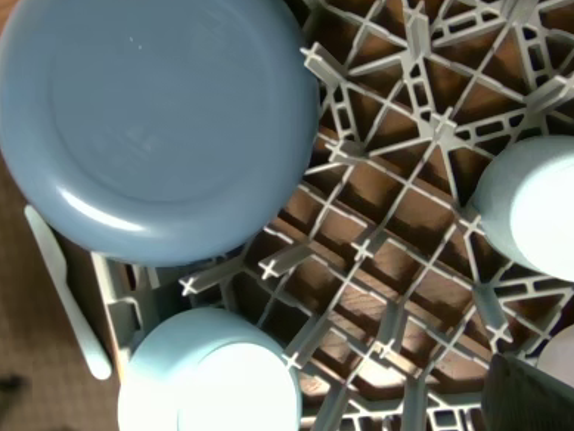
Operator: teleop check: sideways distance from claw to the blue plate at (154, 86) (m)? Number only. Positive means left.
Robot: 0.047
Operator: Let me know the depth of the blue plate. Use m. Number only.
Robot: 0.254
